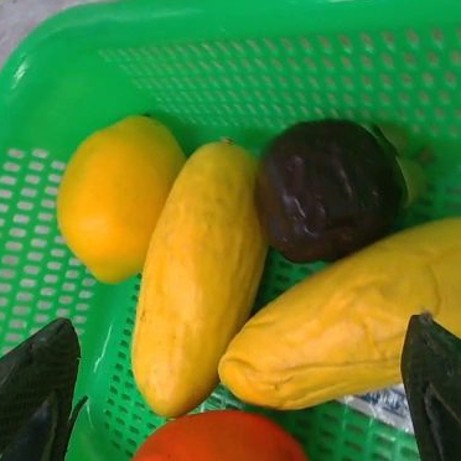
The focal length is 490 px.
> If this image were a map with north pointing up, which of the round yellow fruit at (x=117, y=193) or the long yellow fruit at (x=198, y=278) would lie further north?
the round yellow fruit
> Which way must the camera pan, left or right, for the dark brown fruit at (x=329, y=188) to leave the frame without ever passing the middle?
left
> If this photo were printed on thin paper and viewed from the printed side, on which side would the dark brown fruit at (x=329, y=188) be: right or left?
right
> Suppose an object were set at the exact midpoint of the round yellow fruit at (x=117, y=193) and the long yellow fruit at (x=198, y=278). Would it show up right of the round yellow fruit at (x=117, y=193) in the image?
yes
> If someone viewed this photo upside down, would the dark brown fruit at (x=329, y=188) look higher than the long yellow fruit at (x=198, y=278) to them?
no
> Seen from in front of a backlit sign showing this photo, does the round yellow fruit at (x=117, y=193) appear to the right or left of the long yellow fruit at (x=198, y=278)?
left
